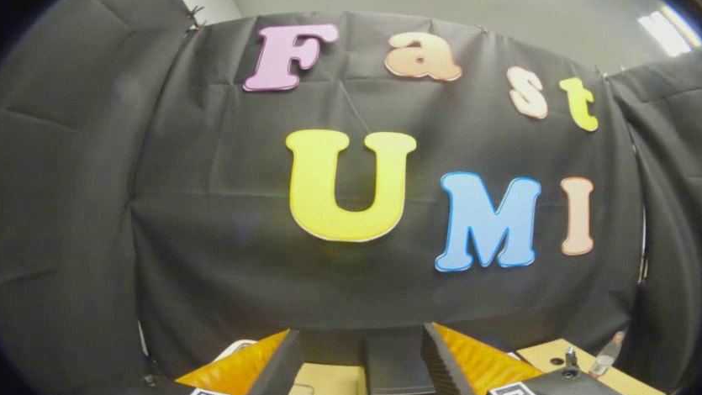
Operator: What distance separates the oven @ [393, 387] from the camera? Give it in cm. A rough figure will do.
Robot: 34 centimeters
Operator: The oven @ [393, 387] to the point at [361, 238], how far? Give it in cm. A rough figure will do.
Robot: 43 centimeters
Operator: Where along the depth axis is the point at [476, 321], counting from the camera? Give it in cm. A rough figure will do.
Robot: 67 centimeters
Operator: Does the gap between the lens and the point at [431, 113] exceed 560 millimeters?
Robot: yep
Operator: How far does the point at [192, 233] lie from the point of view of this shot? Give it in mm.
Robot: 664 millimeters
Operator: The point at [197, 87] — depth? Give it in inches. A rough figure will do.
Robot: 29 inches
